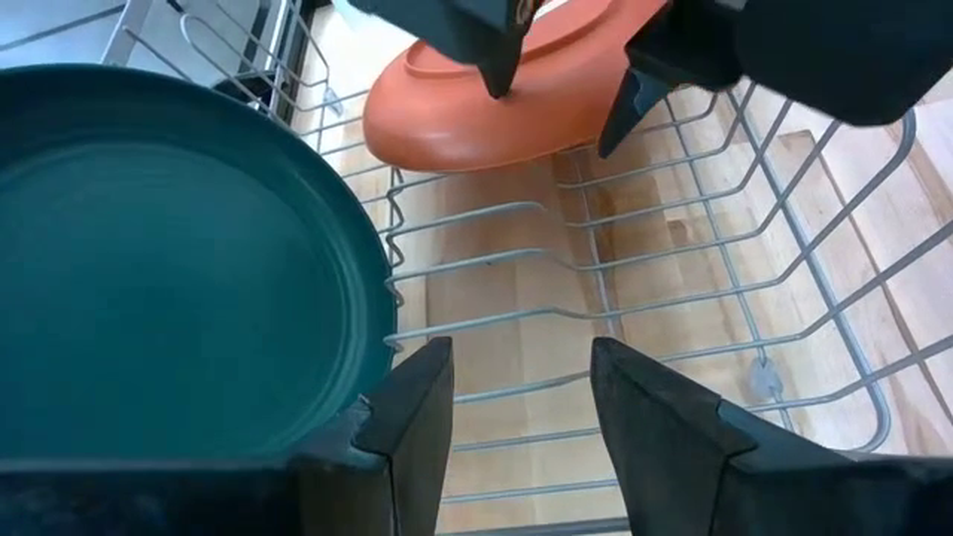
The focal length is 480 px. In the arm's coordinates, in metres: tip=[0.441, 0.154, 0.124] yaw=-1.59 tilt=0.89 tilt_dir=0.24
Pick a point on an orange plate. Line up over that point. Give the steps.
Orange plate: at (438, 128)
Where the gripper would land: (591, 447)
Offset right in the image ≈ -0.045 m
Offset up in the image ≈ 0.125 m
Image right, in the arm's axes = (cos(yaw), sin(yaw)) = (cos(-1.59), sin(-1.59)) = (-0.019, -1.000)
Image up, in the arm's axes = (-sin(yaw), cos(yaw)) = (1.000, -0.019)
Move = offset right × image right + offset up × image up = -0.045 × (-0.019, -1.000) + 0.125 × (1.000, -0.019) = (0.126, 0.043) m
Goal = tip + move = (0.441, 0.154) + (0.126, 0.043) = (0.567, 0.197) m
Length of the move = √(0.126² + 0.043²) = 0.133 m
Lined up already (within 0.02 m)? 0.133 ≥ 0.02, so no
